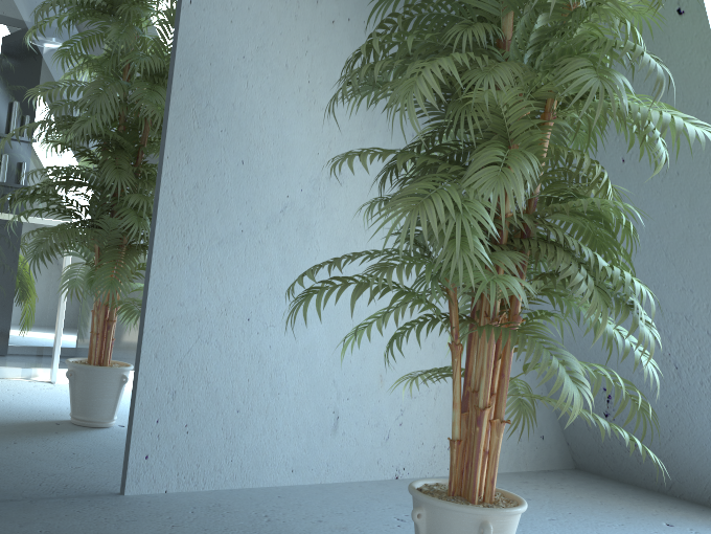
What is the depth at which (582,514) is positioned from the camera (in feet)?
11.0

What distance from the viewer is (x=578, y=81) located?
1.85 m

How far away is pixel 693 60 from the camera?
2766 mm

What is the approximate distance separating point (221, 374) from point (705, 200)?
64.7 inches

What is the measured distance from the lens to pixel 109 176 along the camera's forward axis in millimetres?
2737

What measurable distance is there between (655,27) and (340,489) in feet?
5.98

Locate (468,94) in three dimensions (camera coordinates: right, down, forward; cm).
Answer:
(26, -39, 212)

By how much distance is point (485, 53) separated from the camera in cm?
216

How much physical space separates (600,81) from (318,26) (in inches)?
59.5

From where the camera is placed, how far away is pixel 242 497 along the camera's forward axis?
2.98m

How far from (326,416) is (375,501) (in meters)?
0.35

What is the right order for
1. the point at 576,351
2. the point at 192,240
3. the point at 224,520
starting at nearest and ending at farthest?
the point at 224,520, the point at 192,240, the point at 576,351

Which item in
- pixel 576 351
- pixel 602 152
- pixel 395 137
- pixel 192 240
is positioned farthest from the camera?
pixel 576 351

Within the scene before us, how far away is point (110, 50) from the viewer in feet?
8.90

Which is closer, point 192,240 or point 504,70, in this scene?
point 504,70

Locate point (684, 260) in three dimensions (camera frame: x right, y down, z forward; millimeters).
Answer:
(1103, -24, 3192)

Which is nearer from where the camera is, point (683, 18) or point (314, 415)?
point (683, 18)

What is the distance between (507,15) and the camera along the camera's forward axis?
7.38 ft

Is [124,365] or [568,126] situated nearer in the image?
[568,126]

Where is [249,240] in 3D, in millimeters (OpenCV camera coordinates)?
(-352, -88, 3055)

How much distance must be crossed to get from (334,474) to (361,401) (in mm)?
280

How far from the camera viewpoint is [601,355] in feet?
12.3

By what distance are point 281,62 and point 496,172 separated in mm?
1337
